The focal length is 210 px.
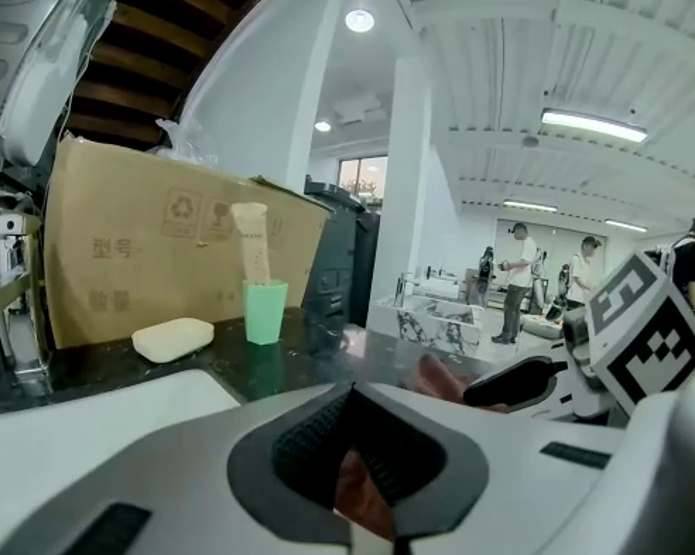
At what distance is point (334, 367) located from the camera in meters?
0.277

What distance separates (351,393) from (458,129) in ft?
11.470

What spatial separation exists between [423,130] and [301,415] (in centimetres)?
164.1

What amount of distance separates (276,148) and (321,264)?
1.888 feet

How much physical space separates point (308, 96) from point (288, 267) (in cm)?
70.3

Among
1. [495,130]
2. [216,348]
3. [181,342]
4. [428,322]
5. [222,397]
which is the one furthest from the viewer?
[495,130]

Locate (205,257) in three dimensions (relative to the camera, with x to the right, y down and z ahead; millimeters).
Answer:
(-231, -32, 310)

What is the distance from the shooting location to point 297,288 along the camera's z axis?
546 millimetres

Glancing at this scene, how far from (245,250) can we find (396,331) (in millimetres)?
718

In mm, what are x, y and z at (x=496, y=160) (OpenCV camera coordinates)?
(2499, -1975, 2898)

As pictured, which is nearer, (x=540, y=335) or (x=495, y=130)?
(x=495, y=130)

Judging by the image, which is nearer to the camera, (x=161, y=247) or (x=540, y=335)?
(x=161, y=247)

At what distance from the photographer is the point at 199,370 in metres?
0.222

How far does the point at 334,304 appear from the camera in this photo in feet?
3.987

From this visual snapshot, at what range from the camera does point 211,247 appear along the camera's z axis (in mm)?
313

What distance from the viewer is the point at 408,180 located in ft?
4.277

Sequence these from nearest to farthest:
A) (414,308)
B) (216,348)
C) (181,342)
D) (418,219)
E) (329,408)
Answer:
(329,408)
(181,342)
(216,348)
(414,308)
(418,219)

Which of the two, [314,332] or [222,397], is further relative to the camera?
[314,332]

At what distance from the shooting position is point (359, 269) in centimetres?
157.4

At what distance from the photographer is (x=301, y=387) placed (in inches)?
8.90

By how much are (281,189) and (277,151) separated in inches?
17.57

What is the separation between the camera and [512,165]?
2.916 metres

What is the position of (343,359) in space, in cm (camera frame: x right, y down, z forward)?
(-0.5, 12.1, 30.2)
